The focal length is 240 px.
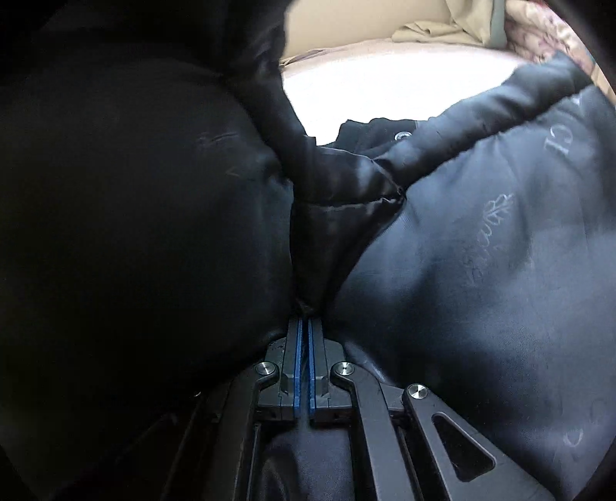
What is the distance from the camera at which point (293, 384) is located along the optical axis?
6.9 cm

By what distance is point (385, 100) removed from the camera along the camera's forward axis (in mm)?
233

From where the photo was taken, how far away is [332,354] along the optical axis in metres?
0.09

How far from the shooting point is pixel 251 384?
6.5 cm

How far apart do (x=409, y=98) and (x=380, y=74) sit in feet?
0.43

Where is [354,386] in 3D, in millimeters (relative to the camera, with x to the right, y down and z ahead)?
(16, 38, 66)

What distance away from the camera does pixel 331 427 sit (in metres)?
0.06

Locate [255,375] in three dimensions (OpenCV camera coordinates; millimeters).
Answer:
(-16, 36, 69)

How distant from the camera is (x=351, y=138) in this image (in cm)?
18.5

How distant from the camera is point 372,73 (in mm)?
300

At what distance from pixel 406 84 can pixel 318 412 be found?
0.37 metres

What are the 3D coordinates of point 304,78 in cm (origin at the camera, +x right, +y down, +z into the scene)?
(0.1, -40.0, 39.7)

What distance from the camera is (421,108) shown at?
0.20 m

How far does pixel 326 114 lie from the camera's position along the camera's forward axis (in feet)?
0.88
